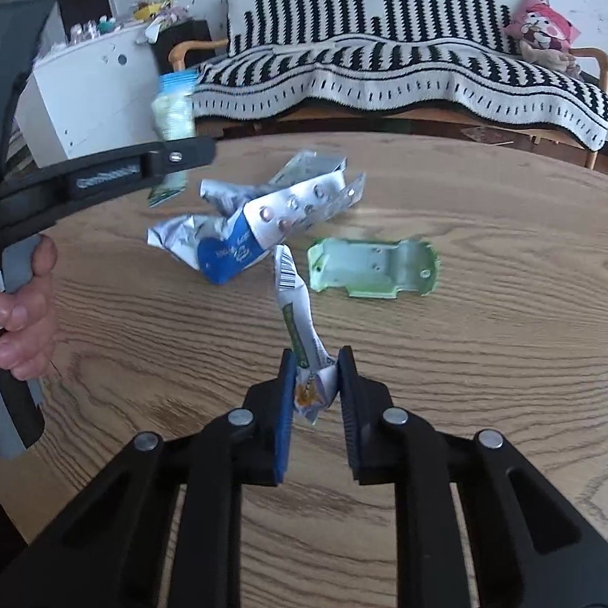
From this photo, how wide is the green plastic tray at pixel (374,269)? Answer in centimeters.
My estimate is 3.6 centimeters.

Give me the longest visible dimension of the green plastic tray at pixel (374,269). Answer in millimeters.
It's about 81 millimeters long.

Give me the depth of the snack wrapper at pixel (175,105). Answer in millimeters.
It's 138 millimeters away.

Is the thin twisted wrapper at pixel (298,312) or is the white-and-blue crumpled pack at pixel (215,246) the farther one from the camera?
The white-and-blue crumpled pack, I'd say.

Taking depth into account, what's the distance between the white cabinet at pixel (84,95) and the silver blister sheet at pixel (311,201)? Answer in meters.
About 1.478 meters apart.

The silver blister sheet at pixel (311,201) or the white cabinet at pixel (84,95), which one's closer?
The silver blister sheet.

